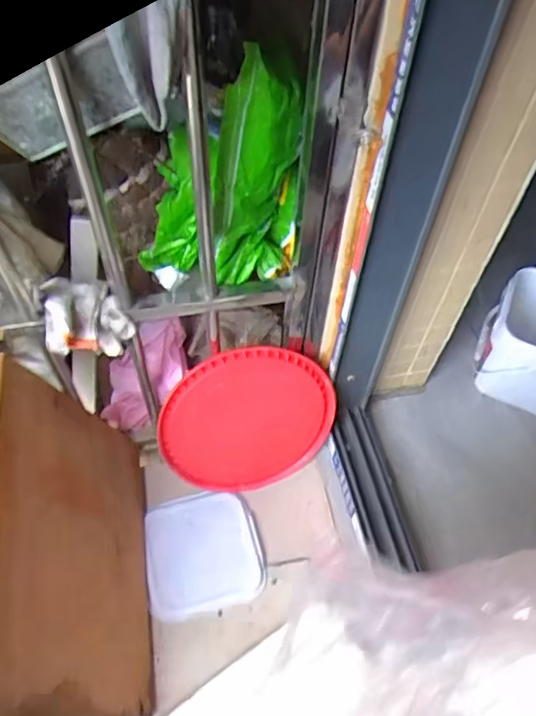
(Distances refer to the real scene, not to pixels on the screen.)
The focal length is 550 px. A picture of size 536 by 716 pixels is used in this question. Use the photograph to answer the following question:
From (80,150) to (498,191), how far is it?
20.60 inches

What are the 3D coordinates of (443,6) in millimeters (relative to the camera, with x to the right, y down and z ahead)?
(153, -306, 479)

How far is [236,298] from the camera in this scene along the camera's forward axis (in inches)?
29.84

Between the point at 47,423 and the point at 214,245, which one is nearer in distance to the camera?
the point at 214,245

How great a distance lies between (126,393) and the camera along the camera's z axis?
968mm

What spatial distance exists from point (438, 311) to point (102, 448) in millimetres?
601

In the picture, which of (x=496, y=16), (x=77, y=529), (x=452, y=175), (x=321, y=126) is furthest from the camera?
(x=77, y=529)

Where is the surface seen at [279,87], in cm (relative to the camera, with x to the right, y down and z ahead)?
(1.2, -27.6, 56.1)

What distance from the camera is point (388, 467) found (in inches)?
40.06

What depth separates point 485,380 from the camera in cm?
106.5

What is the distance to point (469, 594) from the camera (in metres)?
0.407

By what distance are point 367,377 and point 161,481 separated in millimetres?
437

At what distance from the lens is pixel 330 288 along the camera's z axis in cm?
78.4

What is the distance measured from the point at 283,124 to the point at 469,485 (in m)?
0.756

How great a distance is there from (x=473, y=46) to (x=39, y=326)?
580 mm

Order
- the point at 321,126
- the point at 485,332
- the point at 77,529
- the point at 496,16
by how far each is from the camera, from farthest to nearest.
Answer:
the point at 485,332, the point at 77,529, the point at 321,126, the point at 496,16

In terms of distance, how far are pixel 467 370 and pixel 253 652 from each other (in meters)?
0.685

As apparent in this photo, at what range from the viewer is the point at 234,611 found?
0.895 meters

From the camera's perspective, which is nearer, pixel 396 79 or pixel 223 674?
pixel 396 79

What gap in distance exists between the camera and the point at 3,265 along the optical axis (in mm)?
647

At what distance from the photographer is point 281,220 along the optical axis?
2.504ft

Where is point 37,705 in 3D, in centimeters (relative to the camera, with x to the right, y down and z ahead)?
(-24.6, 36.9, 58.7)

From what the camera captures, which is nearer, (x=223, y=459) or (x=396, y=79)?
(x=396, y=79)
